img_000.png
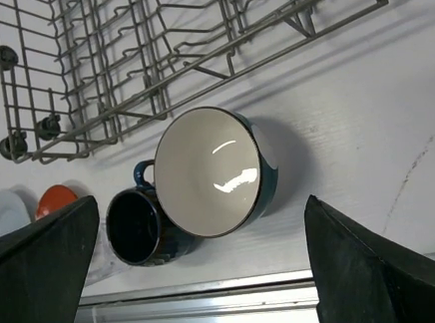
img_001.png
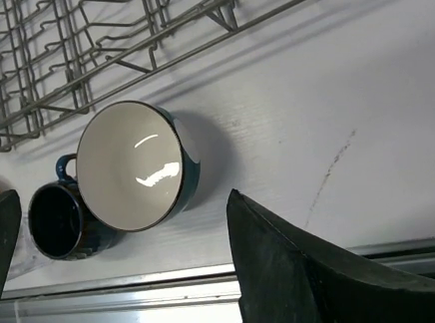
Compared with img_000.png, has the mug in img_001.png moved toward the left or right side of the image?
left
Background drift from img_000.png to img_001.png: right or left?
left
